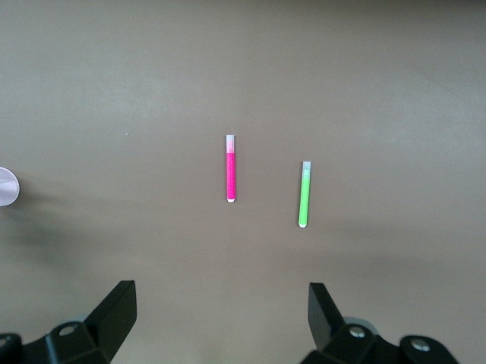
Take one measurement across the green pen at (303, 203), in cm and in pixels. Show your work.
Physical span ~ 13.1 cm
Edges: (302, 227), (307, 162)
Span in pixels = sqrt((307 - 302)**2 + (227 - 162)**2) = 65 px
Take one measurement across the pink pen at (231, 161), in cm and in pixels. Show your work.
Physical span ~ 13.2 cm
Edges: (231, 135), (231, 202)
Span in pixels = 202 - 135 = 67 px
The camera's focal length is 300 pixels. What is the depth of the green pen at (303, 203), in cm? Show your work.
Depth = focal length * physical span / span in pixels = 300 * 13.1 / 65 = 60.5 cm
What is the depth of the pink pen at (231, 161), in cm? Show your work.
Depth = focal length * physical span / span in pixels = 300 * 13.2 / 67 = 59.1 cm
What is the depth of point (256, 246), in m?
0.609
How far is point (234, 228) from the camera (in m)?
0.605
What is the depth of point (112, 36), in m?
0.564
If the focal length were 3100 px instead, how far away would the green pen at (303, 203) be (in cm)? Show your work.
Depth = focal length * physical span / span in pixels = 3100 * 13.1 / 65 = 624.8 cm
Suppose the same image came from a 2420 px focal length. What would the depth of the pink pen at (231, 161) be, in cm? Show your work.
Depth = focal length * physical span / span in pixels = 2420 * 13.2 / 67 = 476.8 cm
